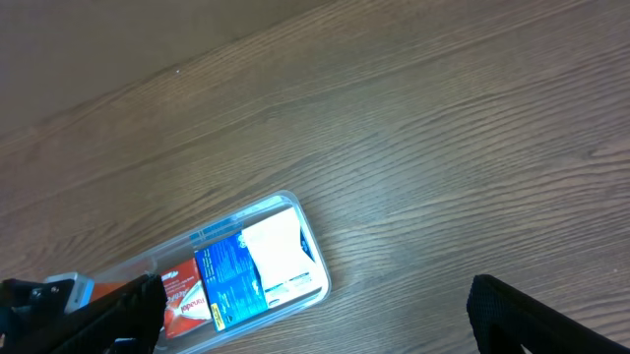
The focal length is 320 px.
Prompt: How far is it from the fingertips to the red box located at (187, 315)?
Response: Around 41.1 cm, I'd say.

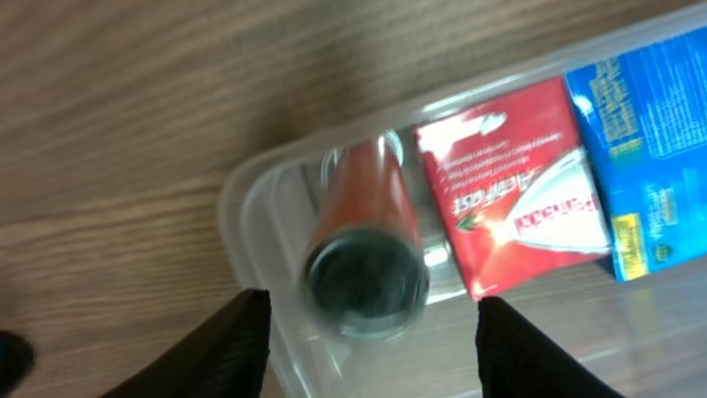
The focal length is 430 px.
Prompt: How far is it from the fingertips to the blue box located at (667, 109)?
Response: Around 17.1 cm, I'd say.

